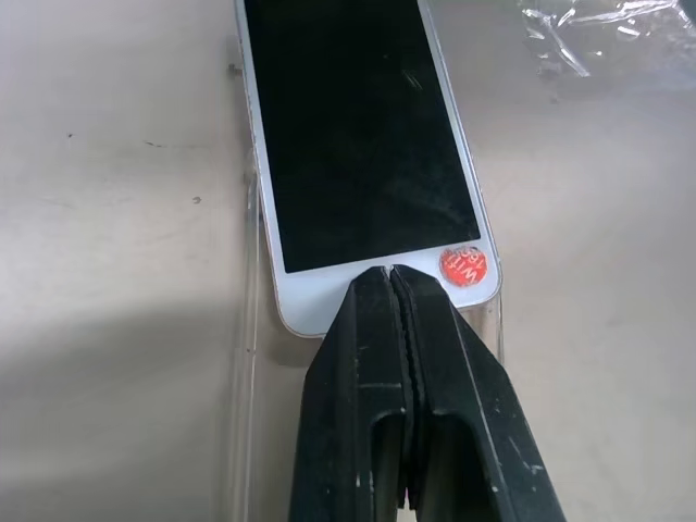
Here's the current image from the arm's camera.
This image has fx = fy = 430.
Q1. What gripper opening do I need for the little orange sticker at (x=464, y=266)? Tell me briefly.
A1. 1 cm

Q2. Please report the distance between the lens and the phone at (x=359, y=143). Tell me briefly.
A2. Maybe 11 cm.

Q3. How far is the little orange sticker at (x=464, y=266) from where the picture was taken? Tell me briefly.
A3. 10 cm or so.

